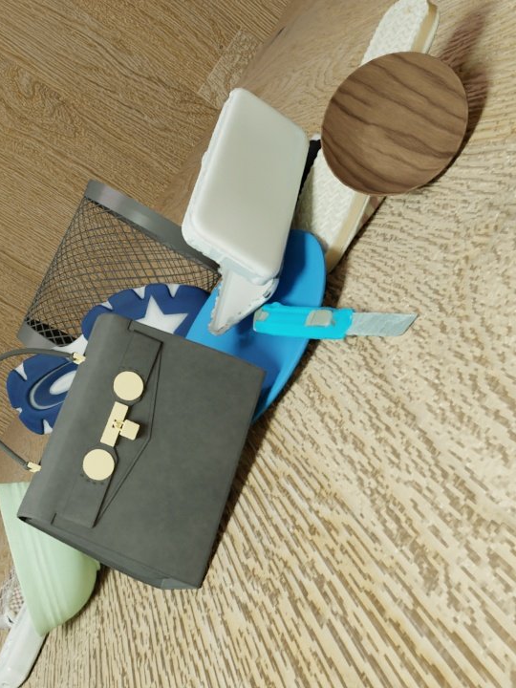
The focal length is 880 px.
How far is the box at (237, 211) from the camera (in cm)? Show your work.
Edges: (266, 102), (211, 331)
Real size parallel to the image plane ~ 21.4 cm
Apparent size = sqrt((266 - 211)**2 + (331 - 102)**2) = 236 px
Depth = focal length * real size / apparent size = 880 * 21.4 / 236 = 79.8 cm
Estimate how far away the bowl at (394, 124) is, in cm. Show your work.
Edges: (321, 124), (468, 124)
Real size parallel to the image plane ~ 11.7 cm
Apparent size = 468 - 321 = 147 px
Depth = focal length * real size / apparent size = 880 * 11.7 / 147 = 70.0 cm
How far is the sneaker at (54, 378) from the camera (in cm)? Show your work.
Edges: (18, 418), (199, 288)
Real size parallel to the image plane ~ 25.1 cm
Apparent size = sqrt((199 - 18)**2 + (418 - 288)**2) = 223 px
Depth = focal length * real size / apparent size = 880 * 25.1 / 223 = 99.0 cm
